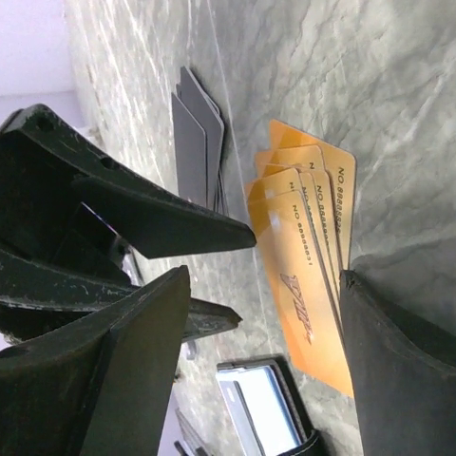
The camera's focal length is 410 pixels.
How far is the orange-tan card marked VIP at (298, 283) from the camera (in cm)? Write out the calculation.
Real size ~ 8.9 cm
Edges: (273, 197), (329, 384)
Size in pixels = sqrt((329 - 273)**2 + (384 - 197)**2) = 195 px
Distance = focal length * real size / size in pixels = 410 * 8.9 / 195 = 18.7 cm
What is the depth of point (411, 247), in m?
0.119
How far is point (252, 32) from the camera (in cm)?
16.2
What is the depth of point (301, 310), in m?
0.188
